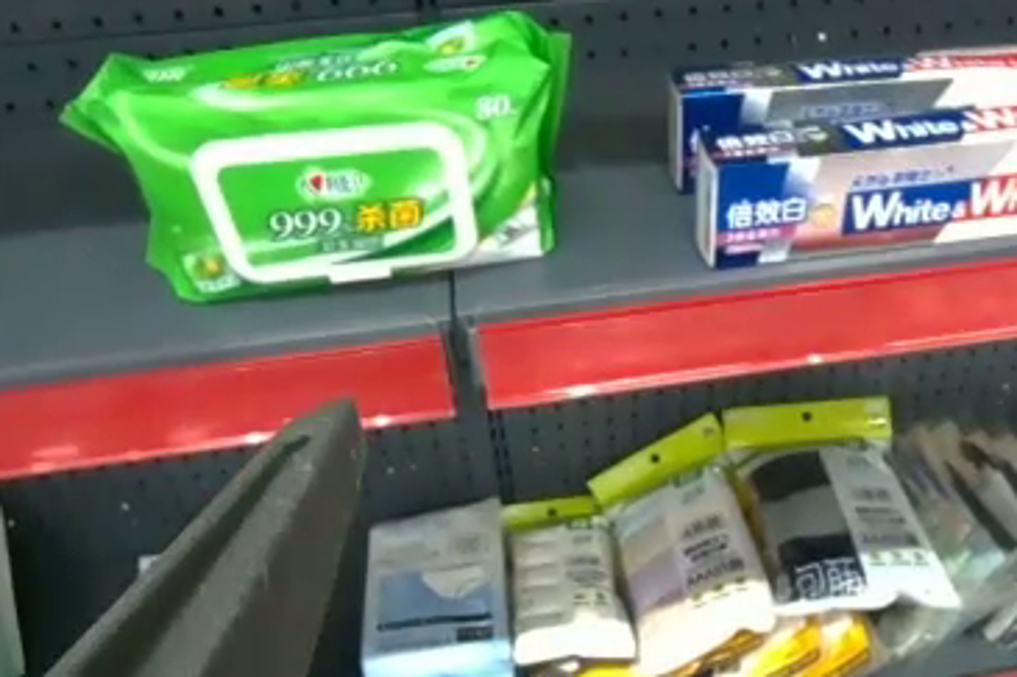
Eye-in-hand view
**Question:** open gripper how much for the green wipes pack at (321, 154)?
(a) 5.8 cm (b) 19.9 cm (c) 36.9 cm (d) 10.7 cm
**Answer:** d

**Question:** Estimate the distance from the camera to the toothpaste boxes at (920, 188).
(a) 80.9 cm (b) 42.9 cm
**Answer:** b

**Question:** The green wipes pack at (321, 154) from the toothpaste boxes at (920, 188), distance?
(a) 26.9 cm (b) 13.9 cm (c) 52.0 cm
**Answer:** a

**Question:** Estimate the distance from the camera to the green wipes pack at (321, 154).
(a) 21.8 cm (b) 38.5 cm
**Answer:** b

